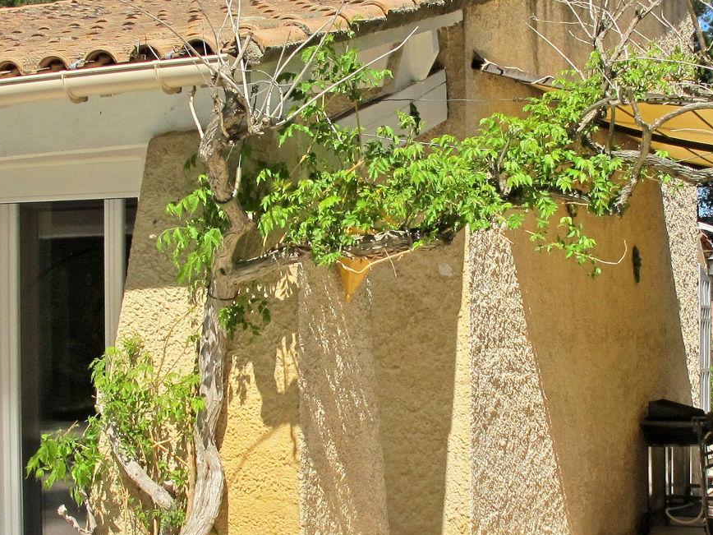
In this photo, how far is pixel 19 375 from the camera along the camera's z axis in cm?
866

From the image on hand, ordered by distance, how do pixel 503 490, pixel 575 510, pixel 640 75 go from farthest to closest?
1. pixel 575 510
2. pixel 503 490
3. pixel 640 75

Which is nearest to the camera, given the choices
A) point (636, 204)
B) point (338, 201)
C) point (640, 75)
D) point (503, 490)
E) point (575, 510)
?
point (338, 201)

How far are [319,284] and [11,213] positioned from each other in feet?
11.4

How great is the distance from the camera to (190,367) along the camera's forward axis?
5958 millimetres

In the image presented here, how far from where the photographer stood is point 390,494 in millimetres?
7760

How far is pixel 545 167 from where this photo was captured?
5722 mm

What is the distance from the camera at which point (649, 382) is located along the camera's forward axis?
40.8 feet

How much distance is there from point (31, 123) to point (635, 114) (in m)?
3.25

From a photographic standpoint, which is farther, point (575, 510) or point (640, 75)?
point (575, 510)

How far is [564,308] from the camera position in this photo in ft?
31.9

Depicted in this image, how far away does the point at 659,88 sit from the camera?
22.0 feet

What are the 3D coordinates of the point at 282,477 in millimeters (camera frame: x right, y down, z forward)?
(-346, 992, 5718)

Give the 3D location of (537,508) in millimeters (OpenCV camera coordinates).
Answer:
(1325, 1759, 8763)

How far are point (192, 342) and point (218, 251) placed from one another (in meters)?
0.56

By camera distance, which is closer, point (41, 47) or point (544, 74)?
point (41, 47)

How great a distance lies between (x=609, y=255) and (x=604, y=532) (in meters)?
2.55

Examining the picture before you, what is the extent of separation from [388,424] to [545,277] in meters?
2.22

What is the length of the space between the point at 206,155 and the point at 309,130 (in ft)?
1.63

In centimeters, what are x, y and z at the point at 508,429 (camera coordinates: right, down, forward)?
(105, 111, 827)

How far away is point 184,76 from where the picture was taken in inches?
212

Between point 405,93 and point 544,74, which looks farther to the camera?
point 544,74

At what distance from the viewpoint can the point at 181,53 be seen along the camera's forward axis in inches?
212
